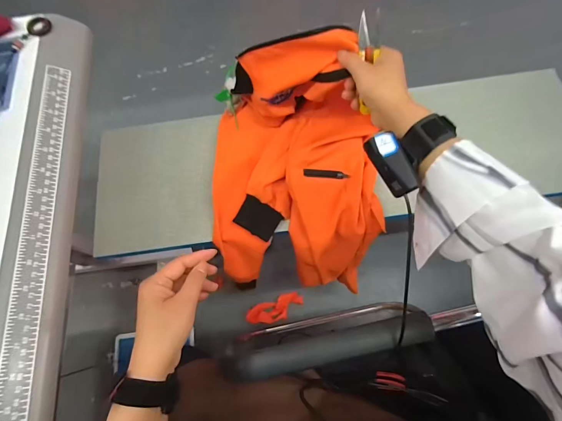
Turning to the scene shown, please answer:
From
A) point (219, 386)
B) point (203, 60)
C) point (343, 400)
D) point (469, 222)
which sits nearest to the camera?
point (469, 222)

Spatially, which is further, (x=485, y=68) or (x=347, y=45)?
(x=485, y=68)

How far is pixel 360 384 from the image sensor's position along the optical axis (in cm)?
54.1

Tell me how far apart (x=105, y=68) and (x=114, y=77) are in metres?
0.046

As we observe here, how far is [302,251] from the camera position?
1.928 feet

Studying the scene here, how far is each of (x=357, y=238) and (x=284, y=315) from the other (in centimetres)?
49.2

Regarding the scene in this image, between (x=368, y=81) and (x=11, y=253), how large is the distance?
0.425m

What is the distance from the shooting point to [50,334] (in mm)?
299

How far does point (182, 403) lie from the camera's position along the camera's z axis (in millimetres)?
478

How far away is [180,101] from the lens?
4.766ft

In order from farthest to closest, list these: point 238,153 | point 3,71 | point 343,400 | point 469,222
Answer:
point 238,153
point 343,400
point 3,71
point 469,222

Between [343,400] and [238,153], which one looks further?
[238,153]

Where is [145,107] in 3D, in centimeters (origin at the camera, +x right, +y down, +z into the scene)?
(-61.2, -46.3, 138.5)

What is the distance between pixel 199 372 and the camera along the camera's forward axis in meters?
0.499

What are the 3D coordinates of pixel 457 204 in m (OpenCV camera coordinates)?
(0.171, -0.005, 0.299)

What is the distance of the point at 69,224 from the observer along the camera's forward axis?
1.123 ft

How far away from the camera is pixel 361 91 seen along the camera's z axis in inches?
15.05

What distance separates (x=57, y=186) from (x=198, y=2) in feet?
4.222

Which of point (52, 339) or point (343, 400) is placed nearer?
point (52, 339)

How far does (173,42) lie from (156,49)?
0.079 m

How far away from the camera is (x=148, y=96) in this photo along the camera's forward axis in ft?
4.503

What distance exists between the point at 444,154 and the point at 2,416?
468 millimetres

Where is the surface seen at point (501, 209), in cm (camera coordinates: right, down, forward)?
(19.7, -0.1, 27.4)
